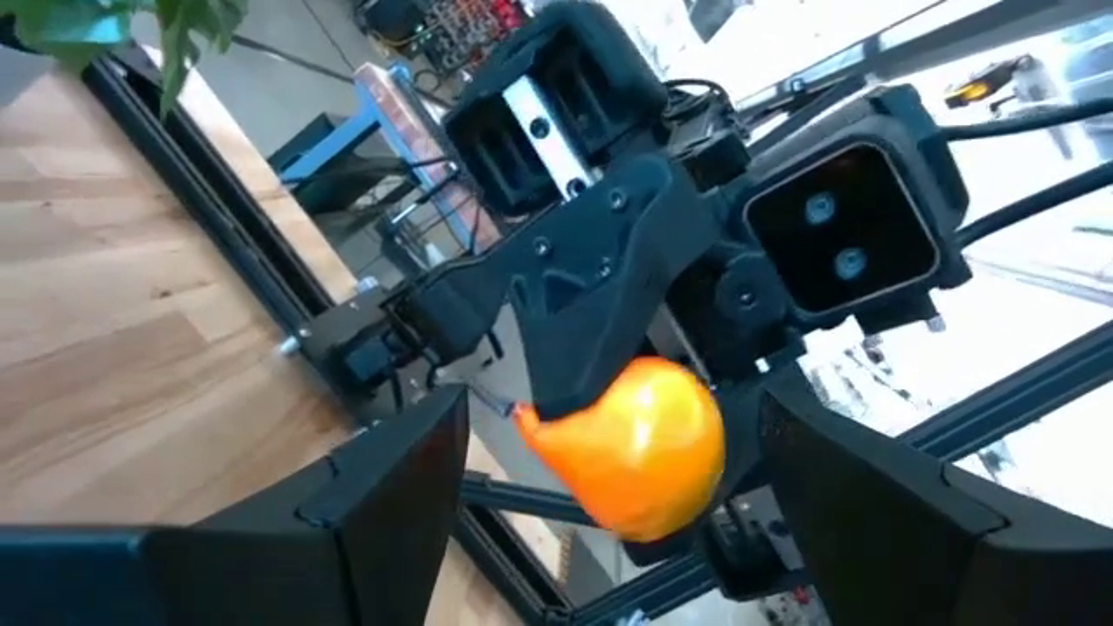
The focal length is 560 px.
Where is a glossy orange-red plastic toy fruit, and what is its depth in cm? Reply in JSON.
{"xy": [635, 451], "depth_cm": 9.6}
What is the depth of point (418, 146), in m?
1.502
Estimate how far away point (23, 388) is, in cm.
30.5
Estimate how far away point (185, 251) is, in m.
0.474
